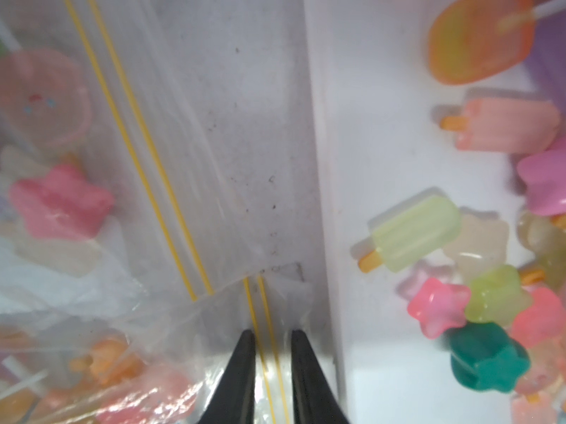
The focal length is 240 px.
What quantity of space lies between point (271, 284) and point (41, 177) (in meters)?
0.078

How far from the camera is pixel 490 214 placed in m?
0.082

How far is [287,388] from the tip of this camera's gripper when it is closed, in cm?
2.3

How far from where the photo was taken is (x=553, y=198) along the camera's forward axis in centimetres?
7.1

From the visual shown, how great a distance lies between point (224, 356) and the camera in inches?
3.85

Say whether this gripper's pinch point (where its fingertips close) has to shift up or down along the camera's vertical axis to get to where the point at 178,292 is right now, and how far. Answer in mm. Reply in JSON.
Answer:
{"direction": "up", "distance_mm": 21}

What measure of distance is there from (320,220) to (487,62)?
0.200 ft

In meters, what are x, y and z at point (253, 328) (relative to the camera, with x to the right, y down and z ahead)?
(-0.012, 0.043, 0.095)

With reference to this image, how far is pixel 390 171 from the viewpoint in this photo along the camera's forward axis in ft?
0.254

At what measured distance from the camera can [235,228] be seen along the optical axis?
8.3cm

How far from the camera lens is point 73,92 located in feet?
0.209

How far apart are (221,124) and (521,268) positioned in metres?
0.113

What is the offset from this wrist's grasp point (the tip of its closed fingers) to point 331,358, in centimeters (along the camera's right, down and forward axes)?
(2.2, 0.7, 0.3)

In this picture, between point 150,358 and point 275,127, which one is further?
point 150,358

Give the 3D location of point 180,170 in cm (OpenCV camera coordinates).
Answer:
(-3.3, -1.3, 7.6)

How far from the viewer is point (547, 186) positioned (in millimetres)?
71

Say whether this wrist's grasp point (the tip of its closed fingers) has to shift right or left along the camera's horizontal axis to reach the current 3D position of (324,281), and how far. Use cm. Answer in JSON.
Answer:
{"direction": "right", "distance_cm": 1.8}

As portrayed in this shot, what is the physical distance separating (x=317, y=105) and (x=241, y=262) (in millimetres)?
56

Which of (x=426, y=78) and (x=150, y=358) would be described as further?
(x=150, y=358)

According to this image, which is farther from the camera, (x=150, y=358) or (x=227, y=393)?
(x=150, y=358)

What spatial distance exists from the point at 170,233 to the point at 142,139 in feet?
0.097

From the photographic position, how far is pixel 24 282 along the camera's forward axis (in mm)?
85

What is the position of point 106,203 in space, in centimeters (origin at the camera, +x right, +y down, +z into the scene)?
(-5.6, -0.3, 7.4)

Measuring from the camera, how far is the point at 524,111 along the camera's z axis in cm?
7.0

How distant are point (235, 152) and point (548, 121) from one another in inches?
3.66
